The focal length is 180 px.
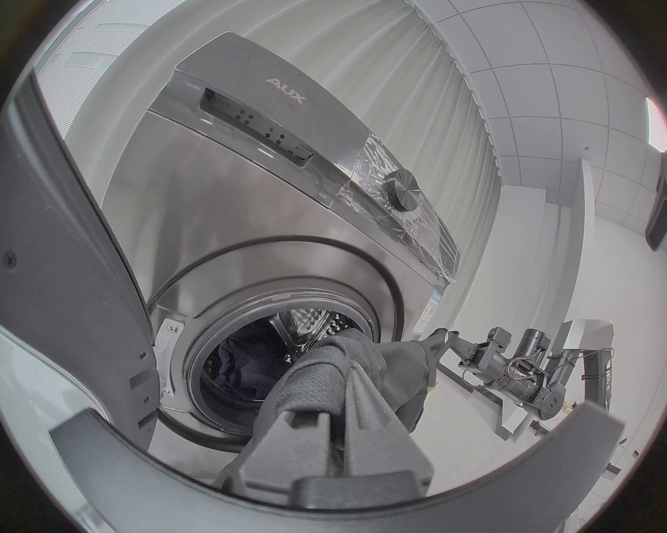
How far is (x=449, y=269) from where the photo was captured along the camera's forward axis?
36.4 centimetres

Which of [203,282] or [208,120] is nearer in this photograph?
[208,120]

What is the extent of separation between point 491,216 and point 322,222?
2764mm

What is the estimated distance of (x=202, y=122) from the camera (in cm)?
11.0

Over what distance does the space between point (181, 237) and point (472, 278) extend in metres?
2.725

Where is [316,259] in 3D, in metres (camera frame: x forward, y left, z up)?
(0.215, 0.020, 0.008)

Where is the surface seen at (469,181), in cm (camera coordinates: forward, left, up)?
(132.0, -125.3, 77.7)

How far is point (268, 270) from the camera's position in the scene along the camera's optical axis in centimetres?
19.2

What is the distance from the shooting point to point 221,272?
6.58 inches

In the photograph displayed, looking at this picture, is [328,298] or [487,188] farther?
[487,188]

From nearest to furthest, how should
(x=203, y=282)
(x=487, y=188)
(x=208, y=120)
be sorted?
(x=208, y=120), (x=203, y=282), (x=487, y=188)

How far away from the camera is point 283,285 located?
0.206 metres

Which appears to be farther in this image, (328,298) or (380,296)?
(380,296)

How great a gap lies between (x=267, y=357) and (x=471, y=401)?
2.235 meters

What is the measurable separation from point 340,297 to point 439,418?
1493mm

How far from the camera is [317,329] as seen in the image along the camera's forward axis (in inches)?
25.18

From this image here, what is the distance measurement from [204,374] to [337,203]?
1.161ft

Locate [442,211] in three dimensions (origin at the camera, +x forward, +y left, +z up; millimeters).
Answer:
(1189, -813, 404)

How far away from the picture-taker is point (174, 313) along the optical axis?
0.500 feet

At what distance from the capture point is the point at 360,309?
0.272m

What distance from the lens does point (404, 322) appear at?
34.5 centimetres

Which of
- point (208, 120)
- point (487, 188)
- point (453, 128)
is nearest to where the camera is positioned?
point (208, 120)

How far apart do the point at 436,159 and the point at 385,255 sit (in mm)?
1192
